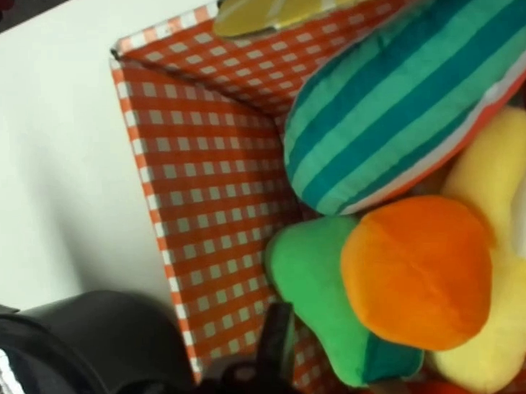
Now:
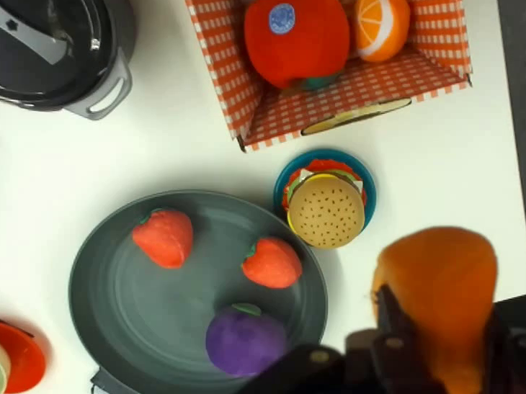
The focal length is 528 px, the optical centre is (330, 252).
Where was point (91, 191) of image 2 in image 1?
out of view
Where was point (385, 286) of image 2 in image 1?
moved
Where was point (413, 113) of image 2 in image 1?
out of view
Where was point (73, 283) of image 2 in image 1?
out of view
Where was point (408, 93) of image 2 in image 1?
out of view
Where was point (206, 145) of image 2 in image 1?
out of view
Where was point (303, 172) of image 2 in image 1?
out of view
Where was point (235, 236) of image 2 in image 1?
out of view
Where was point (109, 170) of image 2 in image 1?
out of view
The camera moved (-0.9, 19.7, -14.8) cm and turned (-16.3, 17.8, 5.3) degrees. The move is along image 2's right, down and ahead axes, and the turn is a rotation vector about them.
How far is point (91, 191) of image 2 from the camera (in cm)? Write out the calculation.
Same point in image 1: out of view, so can't triangulate
Estimated depth ≈ 50.3 cm
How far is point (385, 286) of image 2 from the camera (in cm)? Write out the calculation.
Same point in image 1: it moved, so can't triangulate
Estimated depth ≈ 16.1 cm
